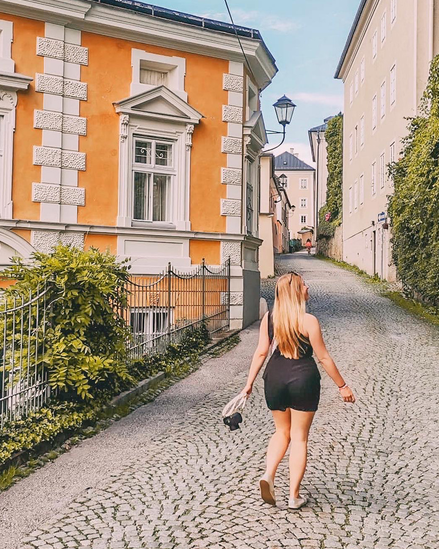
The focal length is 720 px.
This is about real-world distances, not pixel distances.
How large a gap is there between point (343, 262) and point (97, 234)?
29.0m

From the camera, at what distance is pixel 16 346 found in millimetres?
7536

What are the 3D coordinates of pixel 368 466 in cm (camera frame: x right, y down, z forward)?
(133, 171, 664)

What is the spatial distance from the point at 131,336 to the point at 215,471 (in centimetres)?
295

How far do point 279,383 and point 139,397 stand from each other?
440 centimetres

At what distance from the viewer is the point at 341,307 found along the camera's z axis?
64.4 ft

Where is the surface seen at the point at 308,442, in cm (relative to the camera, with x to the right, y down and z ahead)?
(89, 167, 736)

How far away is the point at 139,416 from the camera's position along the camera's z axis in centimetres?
847

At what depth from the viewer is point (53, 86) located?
12938mm

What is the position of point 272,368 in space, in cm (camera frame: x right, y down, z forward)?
(39, 69, 544)

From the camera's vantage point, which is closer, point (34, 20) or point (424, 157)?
point (34, 20)

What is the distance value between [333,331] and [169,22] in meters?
7.11

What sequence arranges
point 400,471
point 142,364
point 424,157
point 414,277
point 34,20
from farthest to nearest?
point 414,277 → point 424,157 → point 34,20 → point 142,364 → point 400,471

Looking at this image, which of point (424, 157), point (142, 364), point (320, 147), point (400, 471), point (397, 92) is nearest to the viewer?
point (400, 471)

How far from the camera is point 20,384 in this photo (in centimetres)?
733

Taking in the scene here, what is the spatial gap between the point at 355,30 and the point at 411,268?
20708 millimetres

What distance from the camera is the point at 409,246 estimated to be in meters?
20.3

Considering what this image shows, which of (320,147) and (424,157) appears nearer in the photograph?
(424,157)

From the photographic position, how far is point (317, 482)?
6.10m

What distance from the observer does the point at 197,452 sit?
7061 millimetres

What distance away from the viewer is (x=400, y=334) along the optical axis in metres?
15.2

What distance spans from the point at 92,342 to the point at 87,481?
2244 mm

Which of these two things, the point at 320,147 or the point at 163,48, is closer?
the point at 163,48
